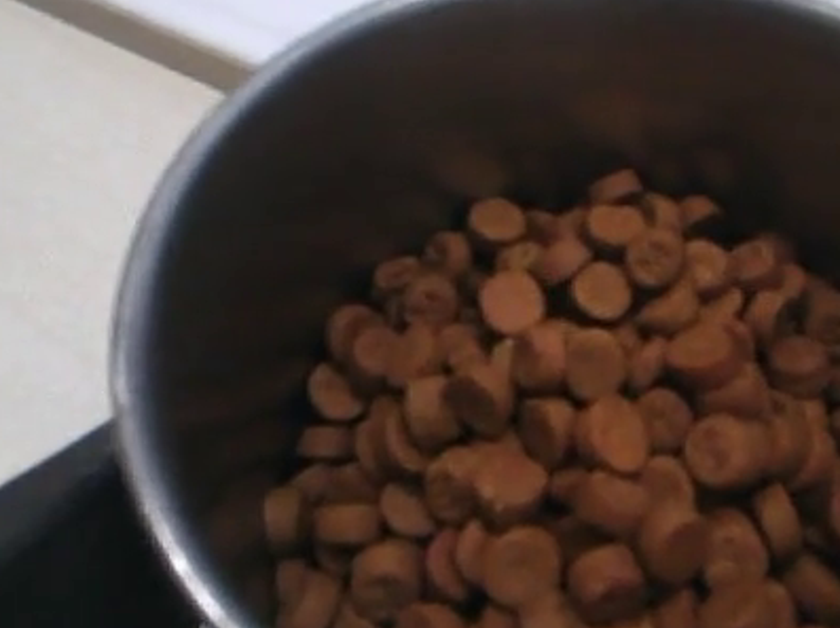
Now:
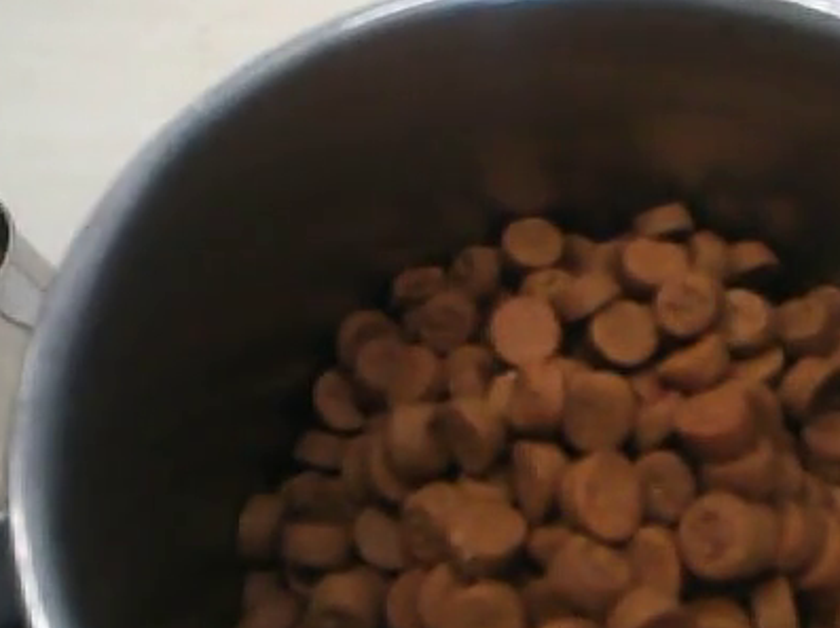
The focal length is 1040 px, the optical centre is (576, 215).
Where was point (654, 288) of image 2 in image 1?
moved
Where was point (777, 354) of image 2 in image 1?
moved
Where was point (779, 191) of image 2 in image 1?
moved
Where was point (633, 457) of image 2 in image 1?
on the gripper
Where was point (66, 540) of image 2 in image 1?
on the gripper
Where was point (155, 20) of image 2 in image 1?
out of view
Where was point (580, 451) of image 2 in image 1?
on the gripper
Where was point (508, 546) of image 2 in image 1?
on the gripper
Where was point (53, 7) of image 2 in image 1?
out of view
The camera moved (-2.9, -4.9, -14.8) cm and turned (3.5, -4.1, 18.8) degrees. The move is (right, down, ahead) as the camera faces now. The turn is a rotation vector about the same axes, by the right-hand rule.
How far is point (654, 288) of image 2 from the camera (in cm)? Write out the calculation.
Same point in image 1: it moved, so can't triangulate
Depth ≈ 11.4 cm
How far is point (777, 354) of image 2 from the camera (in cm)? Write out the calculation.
Same point in image 1: it moved, so can't triangulate
Depth ≈ 11.1 cm
